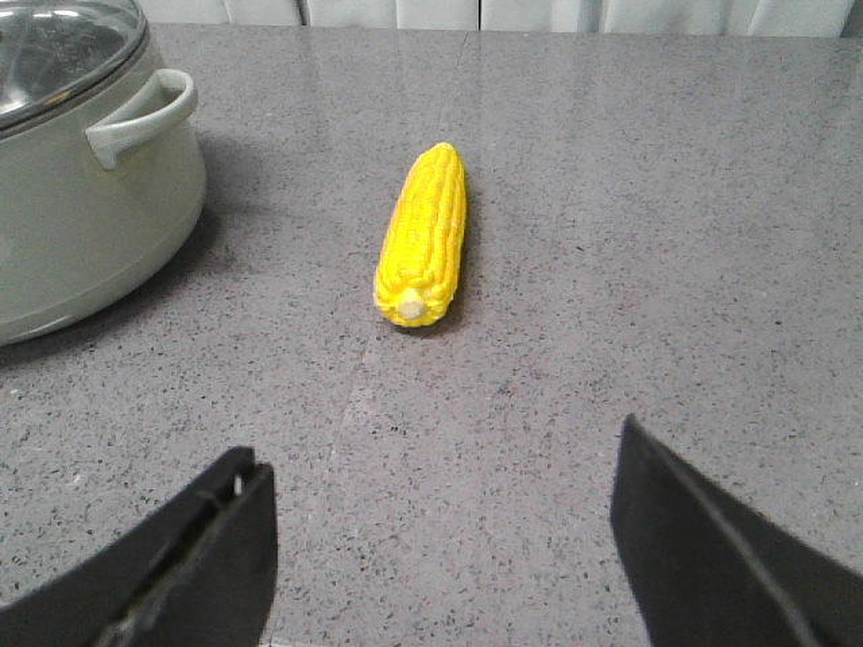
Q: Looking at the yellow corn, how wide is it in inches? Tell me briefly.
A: The real-world width of the yellow corn is close to 1.8 in.
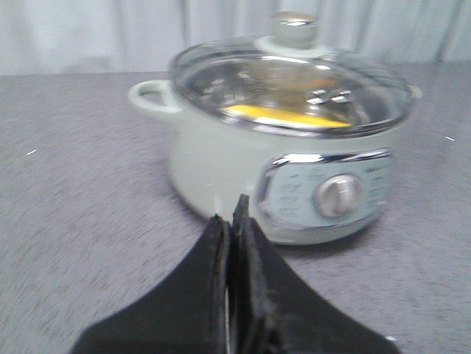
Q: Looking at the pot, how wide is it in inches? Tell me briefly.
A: The real-world width of the pot is close to 9.6 in.
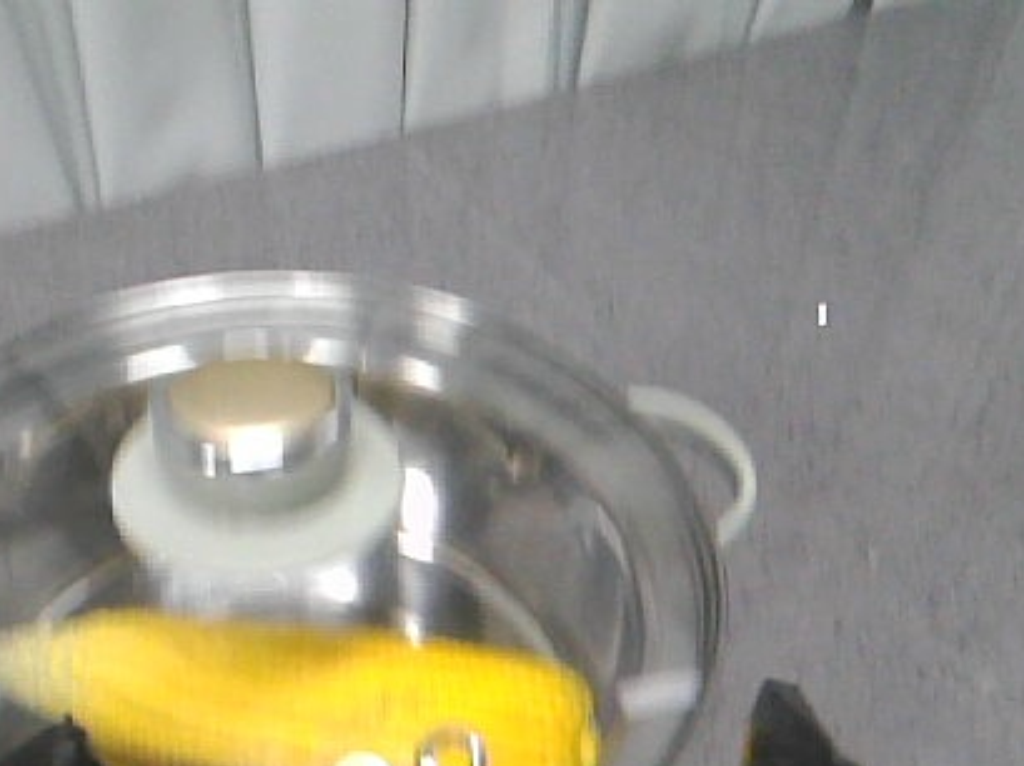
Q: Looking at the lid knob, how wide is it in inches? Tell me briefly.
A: The real-world width of the lid knob is close to 1.7 in.
